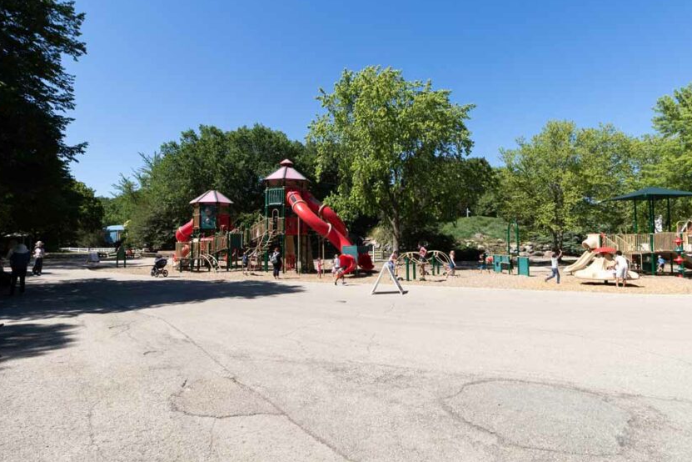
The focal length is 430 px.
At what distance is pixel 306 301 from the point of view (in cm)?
1296

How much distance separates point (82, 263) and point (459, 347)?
133ft

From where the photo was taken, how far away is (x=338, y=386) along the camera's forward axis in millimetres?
5104

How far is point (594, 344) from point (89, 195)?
2824 inches

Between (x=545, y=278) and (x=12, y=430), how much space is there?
1974cm

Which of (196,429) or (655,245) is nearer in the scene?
(196,429)

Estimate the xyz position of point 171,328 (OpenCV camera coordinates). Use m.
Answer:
(-3.48, 1.94, 8.71)

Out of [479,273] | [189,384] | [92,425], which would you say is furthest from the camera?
[479,273]

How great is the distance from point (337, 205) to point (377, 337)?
2400 centimetres

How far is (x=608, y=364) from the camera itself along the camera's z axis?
19.5 feet

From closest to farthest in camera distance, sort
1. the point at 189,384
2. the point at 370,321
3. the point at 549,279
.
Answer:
the point at 189,384, the point at 370,321, the point at 549,279

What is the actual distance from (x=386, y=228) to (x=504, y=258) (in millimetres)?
14396

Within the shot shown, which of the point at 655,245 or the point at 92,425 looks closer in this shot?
the point at 92,425

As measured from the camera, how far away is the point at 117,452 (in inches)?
140

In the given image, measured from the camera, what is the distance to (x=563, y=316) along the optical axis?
10.1m

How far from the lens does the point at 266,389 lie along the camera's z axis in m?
5.00

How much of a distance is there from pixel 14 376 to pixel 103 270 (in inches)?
1027

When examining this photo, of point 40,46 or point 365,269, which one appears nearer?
point 40,46

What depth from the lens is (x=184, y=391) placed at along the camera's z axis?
4.95 meters

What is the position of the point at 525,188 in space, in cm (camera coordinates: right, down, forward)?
(1327, -317, 3183)

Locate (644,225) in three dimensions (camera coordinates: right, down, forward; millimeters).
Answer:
(23906, -438, 34533)

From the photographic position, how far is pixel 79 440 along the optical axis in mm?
3774

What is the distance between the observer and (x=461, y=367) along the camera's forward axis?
5.84 metres
